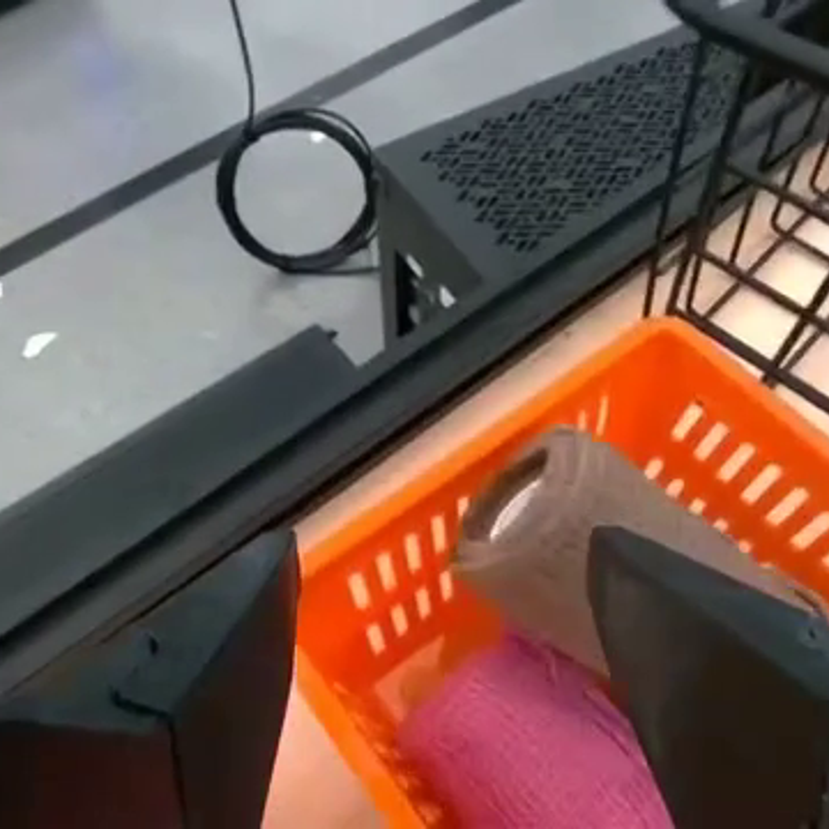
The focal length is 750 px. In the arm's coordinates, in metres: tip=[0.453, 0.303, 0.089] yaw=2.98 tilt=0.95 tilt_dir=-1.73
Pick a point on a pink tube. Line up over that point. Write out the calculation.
Pink tube: pixel (521, 733)
Where the gripper would land: (423, 692)
Gap right in the image ~ 0.016 m
Gap up in the image ~ -0.017 m
Image right, in the arm's axes = (cos(yaw), sin(yaw)) = (cos(2.98), sin(2.98)) = (-0.987, 0.161)
Image up, in the arm's axes = (-sin(yaw), cos(yaw)) = (-0.161, -0.987)
Move = gap right * image right + gap up * image up = 0.016 * (-0.987, 0.161) + (-0.017) * (-0.161, -0.987) = (-0.013, 0.019) m
New position = tip + move = (0.453, 0.303) + (-0.013, 0.019) = (0.440, 0.322) m
Distance to move = sqrt((-0.013)**2 + 0.019**2) = 0.023 m
Lined up already (within 0.02 m)? 0.023 >= 0.02, so no
